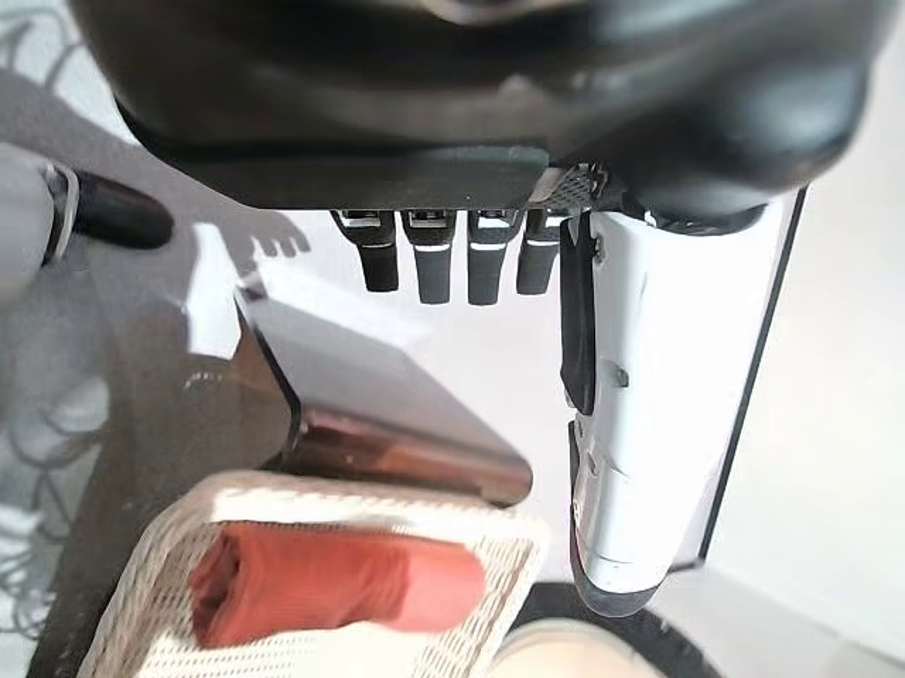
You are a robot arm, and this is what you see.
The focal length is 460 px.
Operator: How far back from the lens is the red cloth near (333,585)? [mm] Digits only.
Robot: 307
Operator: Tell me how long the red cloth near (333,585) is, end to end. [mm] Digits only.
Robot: 222
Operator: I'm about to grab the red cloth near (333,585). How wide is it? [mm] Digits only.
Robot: 72
